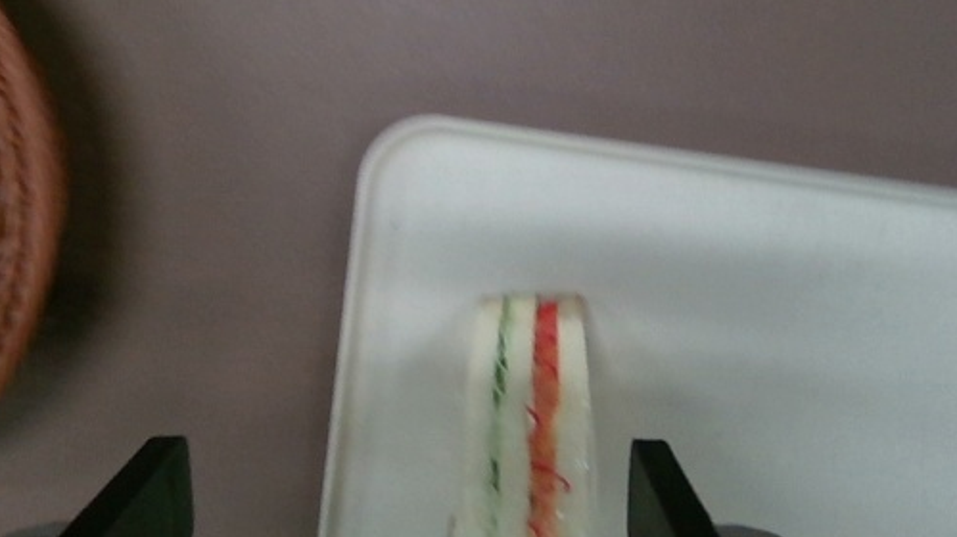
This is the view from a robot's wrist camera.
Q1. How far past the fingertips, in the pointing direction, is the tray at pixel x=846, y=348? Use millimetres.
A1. Approximately 163 millimetres

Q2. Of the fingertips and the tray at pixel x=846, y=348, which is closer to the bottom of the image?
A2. The fingertips

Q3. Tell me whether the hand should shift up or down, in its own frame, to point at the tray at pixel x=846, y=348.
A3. Down

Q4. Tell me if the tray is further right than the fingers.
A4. Yes

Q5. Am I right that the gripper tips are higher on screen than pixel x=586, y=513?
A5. Yes

